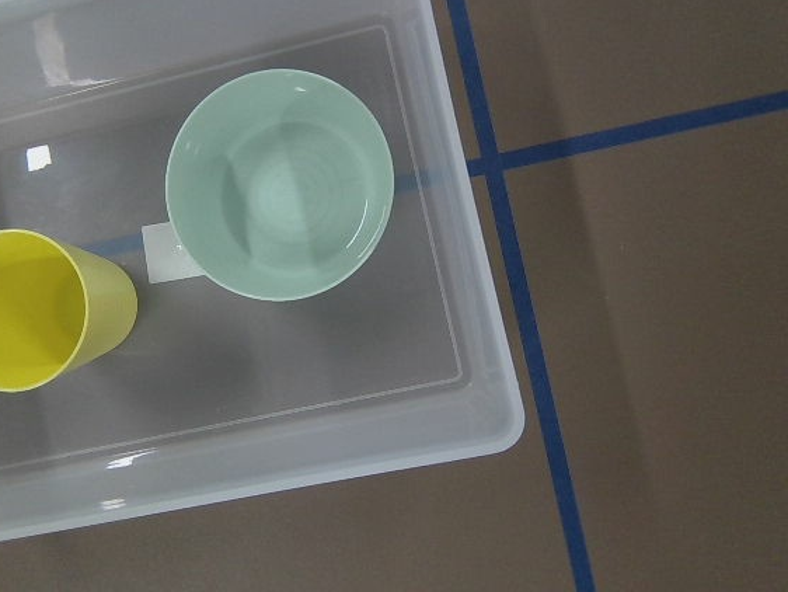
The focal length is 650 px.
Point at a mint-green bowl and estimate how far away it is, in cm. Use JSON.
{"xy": [278, 177], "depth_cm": 38.1}
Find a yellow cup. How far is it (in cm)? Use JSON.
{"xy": [32, 305], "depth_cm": 36.5}
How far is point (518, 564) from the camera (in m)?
0.358
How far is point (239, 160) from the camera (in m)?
0.388
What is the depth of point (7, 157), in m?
0.403
